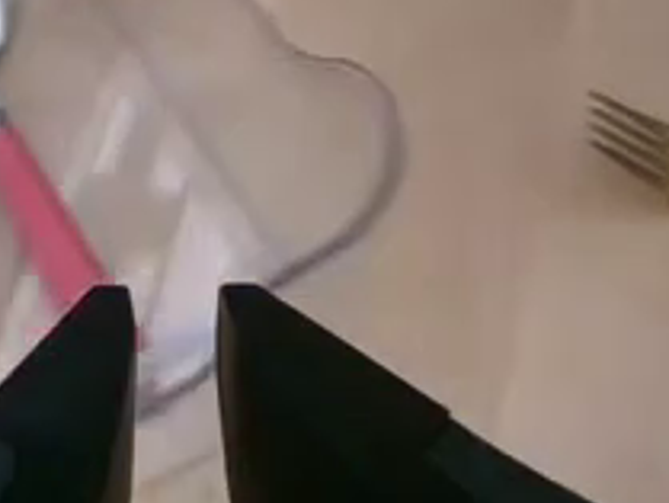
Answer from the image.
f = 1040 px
Q1. Which has the lower depth value, the spot at pixel (449, 325) or the spot at pixel (622, 46)? Tell me briefly.
A1. The spot at pixel (449, 325) is in front.

Q2. I'm trying to tell which is farther from the camera, the spot at pixel (219, 197) or the spot at pixel (94, 414). Tell me briefly.
A2. The spot at pixel (219, 197), I'd say.

Q3. From where this photo was taken, how far away is the spot at pixel (446, 248)? Tell me briefly.
A3. Somewhere near 32.0 centimeters.

